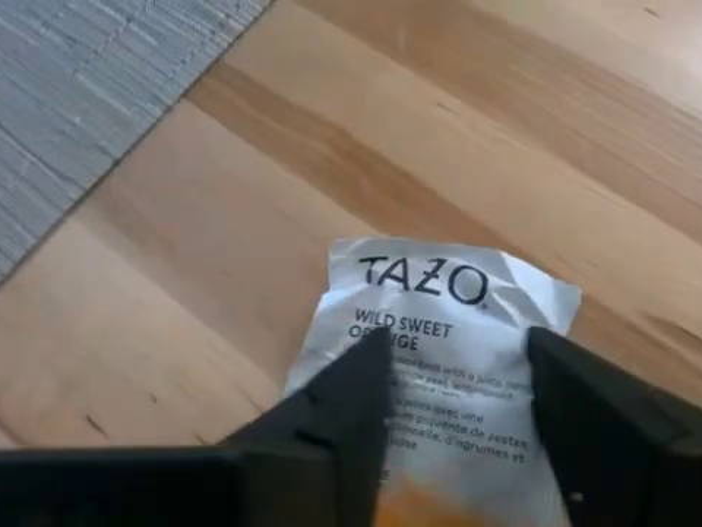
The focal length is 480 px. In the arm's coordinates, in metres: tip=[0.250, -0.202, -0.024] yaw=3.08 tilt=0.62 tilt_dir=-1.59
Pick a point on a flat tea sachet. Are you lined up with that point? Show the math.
Flat tea sachet: pixel (436, 350)
Spot straight below the gripper: (469, 346)
Offset right in the picture ≈ -0.008 m
Offset up in the picture ≈ -0.002 m
Picture right, in the arm's axes = (cos(yaw), sin(yaw)) = (cos(3.08), sin(3.08)) = (-0.998, 0.062)
Picture up, in the arm's axes = (-sin(yaw), cos(yaw)) = (-0.062, -0.998)
Move = offset right * picture right + offset up * picture up = -0.008 * (-0.998, 0.062) + (-0.002) * (-0.062, -0.998) = (0.008, 0.002) m
Goal = tip + move = (0.250, -0.202) + (0.008, 0.002) = (0.258, -0.200) m
Distance to move = sqrt(0.008^2 + 0.002^2) = 0.008 m
Lined up (within 0.02 m)? 0.008 < 0.02, so yes
